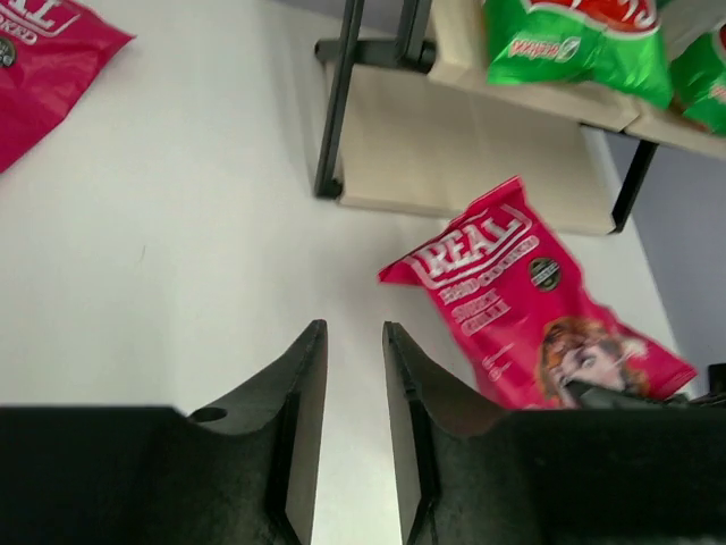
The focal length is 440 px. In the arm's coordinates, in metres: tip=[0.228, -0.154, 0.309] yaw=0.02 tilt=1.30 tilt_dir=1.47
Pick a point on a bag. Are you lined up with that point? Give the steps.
Bag: at (503, 283)
Where the gripper would land if it went straight down: (228, 417)
Gap right in the picture: about 0.196 m
Gap up in the picture: about 0.107 m
Picture right, in the arm's axes = (cos(yaw), sin(yaw)) = (cos(0.02), sin(0.02)) = (1.000, 0.020)
Picture up, in the arm's axes = (-sin(yaw), cos(yaw)) = (-0.020, 1.000)
Move = gap right * picture right + gap up * picture up = 0.196 * (1.000, 0.020) + 0.107 * (-0.020, 1.000) = (0.194, 0.111) m
Target = tip + move = (0.228, -0.154) + (0.194, 0.111) = (0.422, -0.043) m
Distance to move = sqrt(0.194^2 + 0.111^2) = 0.224 m
Lined up (within 0.02 m)? 0.224 >= 0.02, so no
